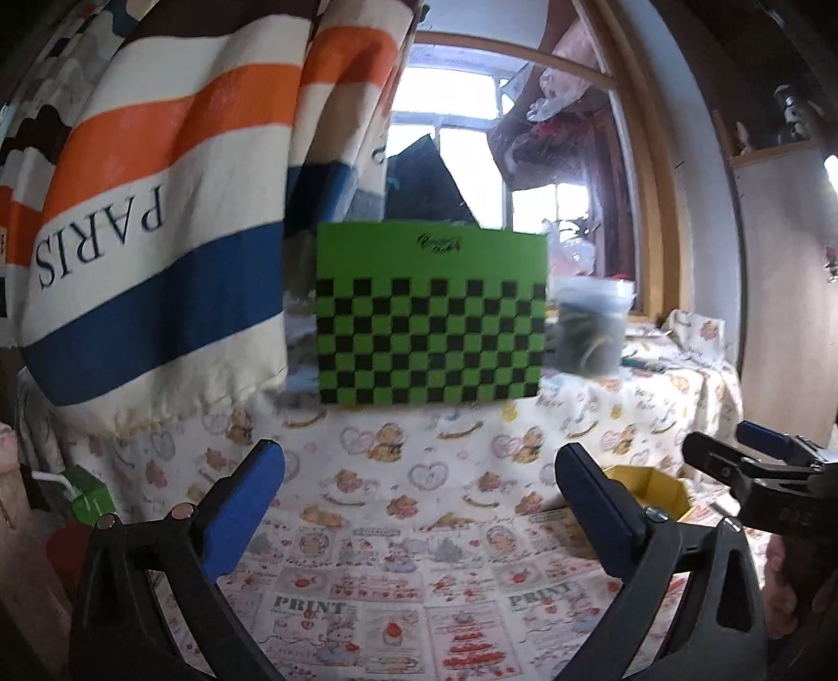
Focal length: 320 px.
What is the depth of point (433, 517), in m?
0.286
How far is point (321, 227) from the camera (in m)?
0.204
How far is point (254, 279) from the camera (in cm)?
19.2
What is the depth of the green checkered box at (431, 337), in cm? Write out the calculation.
True size ≈ 13.0 cm
Opposite edges: (431, 223), (431, 402)
Size in the image = 402 − 223 = 179 px
Depth = focal length × true size ÷ size in the image = 320 × 13.0 ÷ 179 = 23.2 cm
